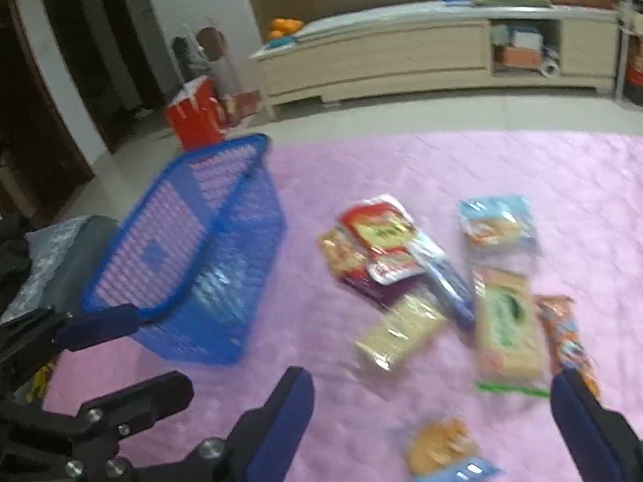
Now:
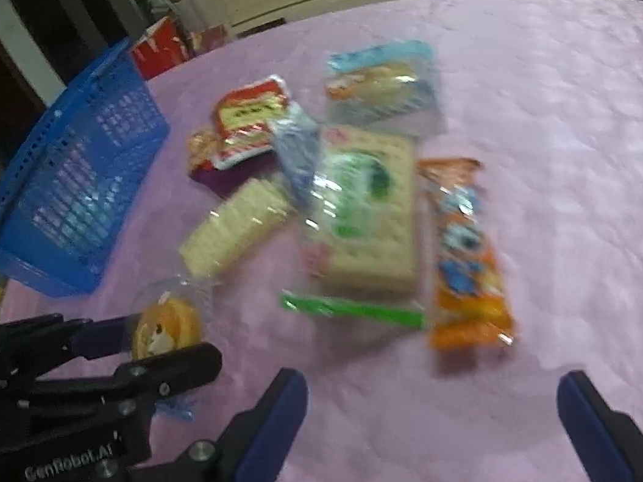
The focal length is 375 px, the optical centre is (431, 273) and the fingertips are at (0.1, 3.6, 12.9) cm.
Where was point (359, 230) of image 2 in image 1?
[512, 343]
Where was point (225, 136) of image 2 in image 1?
[373, 253]
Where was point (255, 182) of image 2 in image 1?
[414, 298]
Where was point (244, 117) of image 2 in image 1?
[385, 238]
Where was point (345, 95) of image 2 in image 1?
[482, 243]
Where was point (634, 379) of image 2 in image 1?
out of view
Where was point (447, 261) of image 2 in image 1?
[564, 361]
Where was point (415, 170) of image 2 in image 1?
[533, 301]
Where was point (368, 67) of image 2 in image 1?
[491, 219]
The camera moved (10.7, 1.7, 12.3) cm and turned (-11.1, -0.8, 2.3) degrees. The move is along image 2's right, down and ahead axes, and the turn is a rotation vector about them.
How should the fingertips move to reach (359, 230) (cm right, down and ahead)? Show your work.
Same point in image 1: (512, 343)
Lens distortion: small
With the camera's turn undone = (512, 343) rotated by (11.1, 0.8, -2.3) degrees = (517, 266)
Disparity in x = 517 - 359 = 158 px
Pixels from centre = 517 - 431 = 86 px
Depth = (focal length * move right - pixels from centre * move ahead) / disparity = (375 * 10.7 - 86 * 12.3) / 158 = (4012.5 - 1057.8) / 158 = 2954.7 / 158 = 18.7 cm
Right of the camera = (x - centre x) * depth / focal length = (359 - 431) * 18.7 / 375 = -3.6 cm
Down from the camera = (y - centre y) * depth / focal length = (230 - 273) * 18.7 / 375 = -2.1 cm
Offset = (right, down, depth) - fingertips = (-3.6, -2.1, 18.7) - (0.1, 3.6, 12.9) = (-3.7, -5.7, 5.8) cm
If I closed now, would that point be between the fingertips? no
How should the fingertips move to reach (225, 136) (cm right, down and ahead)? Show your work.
Same point in image 1: (373, 253)
Lens distortion: too large to triangulate
Estimated depth ~ 24.5 cm
Right of the camera ~ -16.0 cm
Down from the camera ~ -10.6 cm
Offset = (right, down, depth) - fingertips = (-16.0, -10.6, 24.5) - (0.1, 3.6, 12.9) = (-16.1, -14.2, 11.6) cm
If I closed now, would that point be between the fingertips? no
